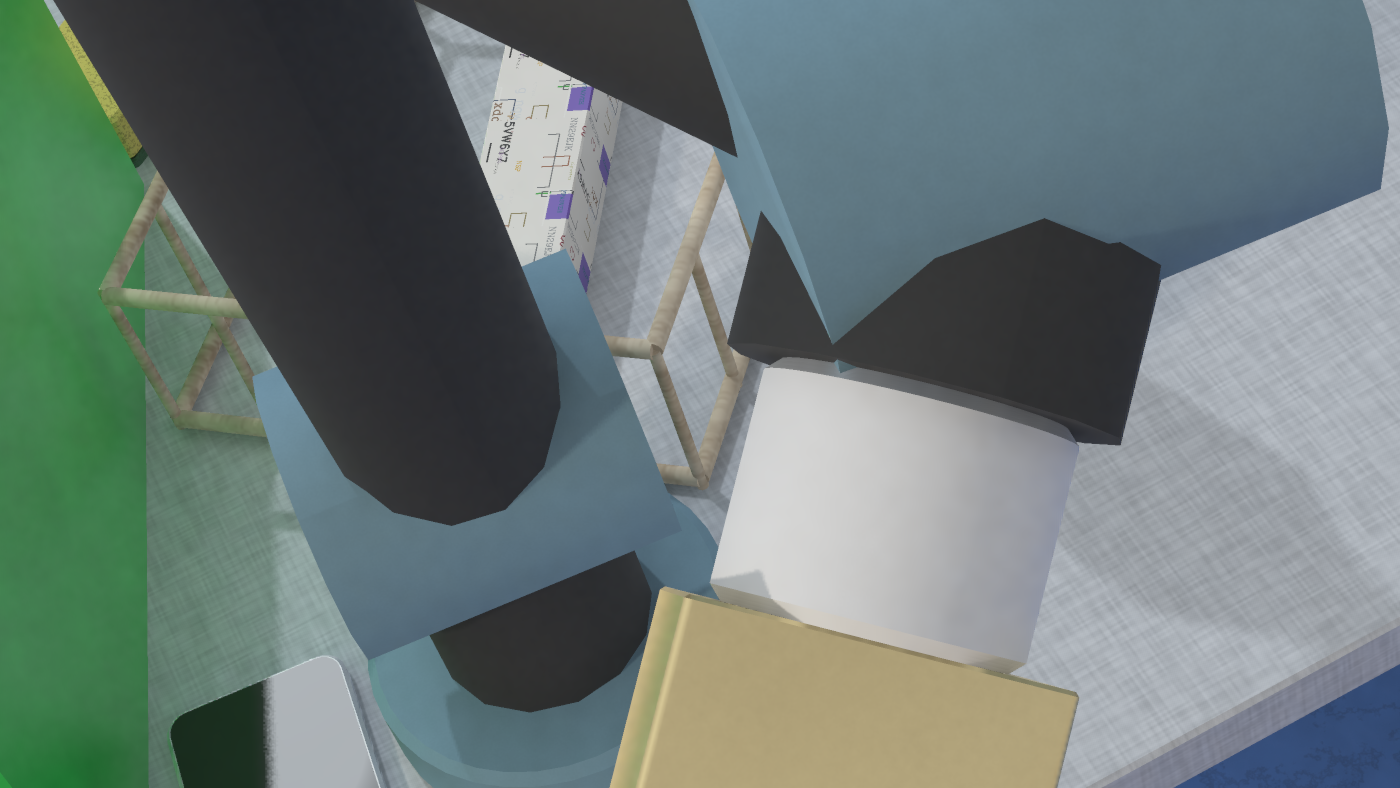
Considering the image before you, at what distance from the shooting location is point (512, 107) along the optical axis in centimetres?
127.8

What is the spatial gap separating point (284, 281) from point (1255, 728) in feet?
1.44

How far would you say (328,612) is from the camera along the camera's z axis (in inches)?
46.60

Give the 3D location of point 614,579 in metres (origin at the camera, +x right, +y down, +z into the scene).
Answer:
(-0.031, 0.067, 1.067)

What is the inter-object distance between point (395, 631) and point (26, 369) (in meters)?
0.21

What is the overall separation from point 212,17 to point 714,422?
0.51 m

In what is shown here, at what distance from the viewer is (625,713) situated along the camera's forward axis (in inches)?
42.62

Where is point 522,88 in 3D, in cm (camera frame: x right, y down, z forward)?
(-7.7, -13.2, 128.3)

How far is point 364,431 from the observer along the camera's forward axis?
3.013 feet

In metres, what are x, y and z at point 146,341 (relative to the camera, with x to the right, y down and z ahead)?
(-0.242, -0.023, 1.294)

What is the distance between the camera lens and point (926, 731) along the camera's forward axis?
0.58m

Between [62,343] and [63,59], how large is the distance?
0.517 ft

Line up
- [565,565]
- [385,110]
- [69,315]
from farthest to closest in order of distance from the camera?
[69,315] > [565,565] > [385,110]

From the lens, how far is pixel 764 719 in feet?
1.88

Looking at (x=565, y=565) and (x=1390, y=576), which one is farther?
(x=1390, y=576)

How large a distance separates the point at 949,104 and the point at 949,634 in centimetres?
10.2

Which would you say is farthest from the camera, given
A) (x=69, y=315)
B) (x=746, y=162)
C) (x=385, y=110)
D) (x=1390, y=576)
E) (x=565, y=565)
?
(x=69, y=315)

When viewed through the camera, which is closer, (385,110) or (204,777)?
(385,110)

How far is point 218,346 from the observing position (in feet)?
4.18

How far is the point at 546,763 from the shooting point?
3.533 feet

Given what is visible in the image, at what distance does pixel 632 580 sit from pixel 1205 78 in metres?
0.55

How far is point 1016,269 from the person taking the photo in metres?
0.57
